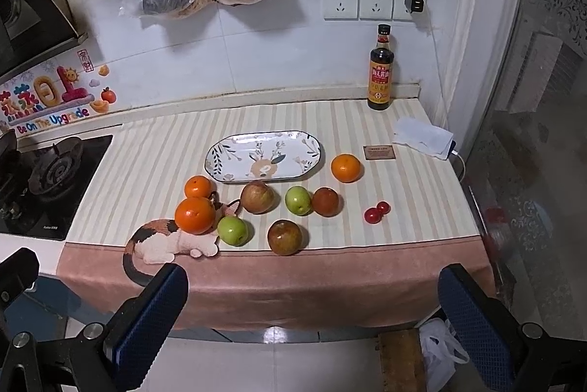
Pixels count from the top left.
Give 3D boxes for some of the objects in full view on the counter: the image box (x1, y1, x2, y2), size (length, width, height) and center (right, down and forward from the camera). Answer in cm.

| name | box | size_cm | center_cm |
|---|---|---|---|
| reddish brown apple | [267, 220, 303, 256] | [6.0, 5.2, 5.6] | [-1.5, 8.4, 55.6] |
| green apple | [217, 216, 249, 246] | [5.3, 4.2, 4.7] | [-11.7, 7.6, 58.0] |
| orange fruit | [174, 197, 216, 235] | [8.5, 5.3, 6.7] | [-19.5, 5.1, 59.6] |
| reddish brown apple | [311, 187, 340, 217] | [4.8, 4.1, 4.8] | [6.4, 1.9, 60.2] |
| reddish brown apple | [240, 181, 276, 215] | [6.1, 4.4, 6.1] | [-7.0, 1.2, 61.4] |
| green apple | [284, 186, 312, 216] | [4.8, 4.4, 4.8] | [1.0, 1.7, 61.0] |
| orange fruit | [331, 153, 362, 183] | [6.0, 4.6, 4.6] | [11.3, -5.3, 65.3] |

